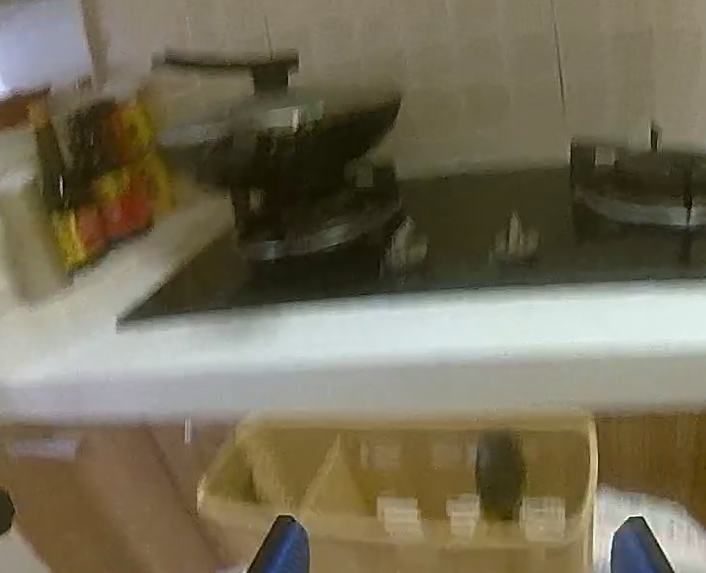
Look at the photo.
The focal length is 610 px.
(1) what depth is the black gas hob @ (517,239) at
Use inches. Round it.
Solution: The black gas hob @ (517,239) sits about 20 inches away.
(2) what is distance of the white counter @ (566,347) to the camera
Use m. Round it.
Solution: Around 0.38 metres.
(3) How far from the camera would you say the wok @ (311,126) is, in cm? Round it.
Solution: Maybe 58 centimetres.
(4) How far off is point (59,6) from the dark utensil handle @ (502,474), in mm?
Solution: They're about 1160 millimetres apart.
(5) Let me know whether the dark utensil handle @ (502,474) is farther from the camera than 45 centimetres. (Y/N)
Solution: N
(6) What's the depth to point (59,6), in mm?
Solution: Estimated at 979 millimetres.
